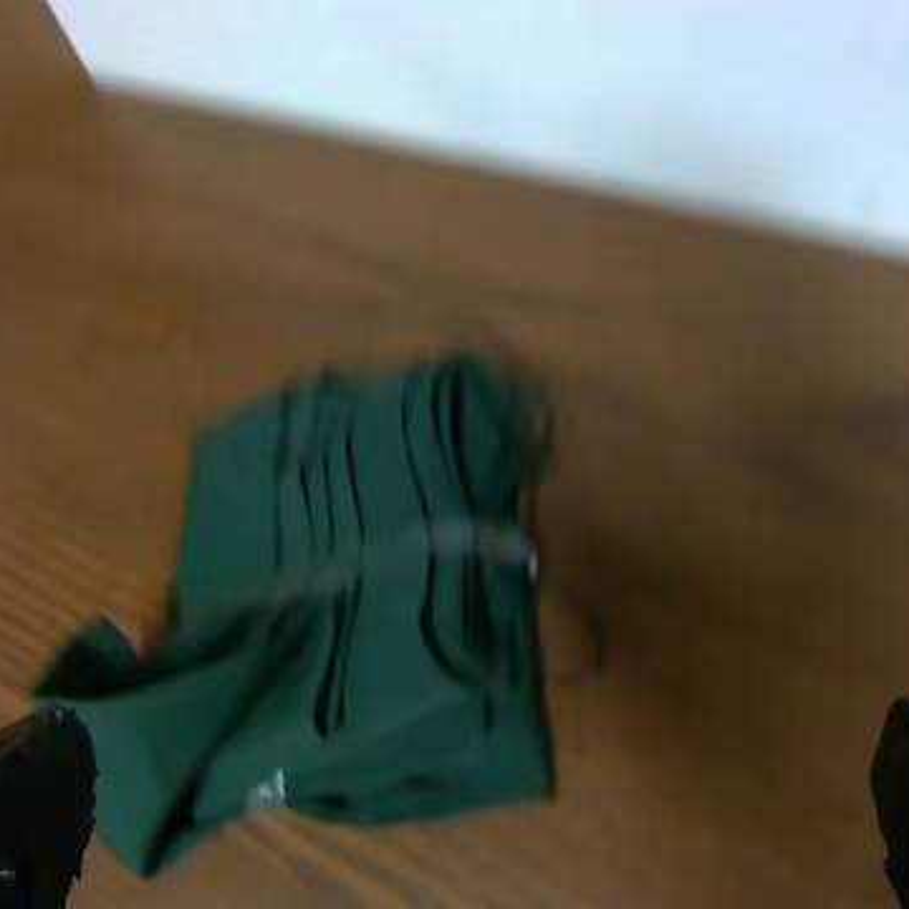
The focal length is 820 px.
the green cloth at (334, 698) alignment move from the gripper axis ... left: 43 mm, down: 118 mm
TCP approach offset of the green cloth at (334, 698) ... 136 mm
